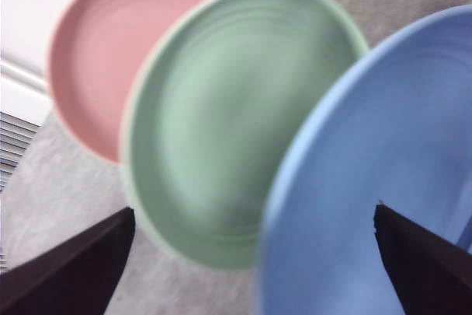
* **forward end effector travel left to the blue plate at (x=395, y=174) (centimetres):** 4.4
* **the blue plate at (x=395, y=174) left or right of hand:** right
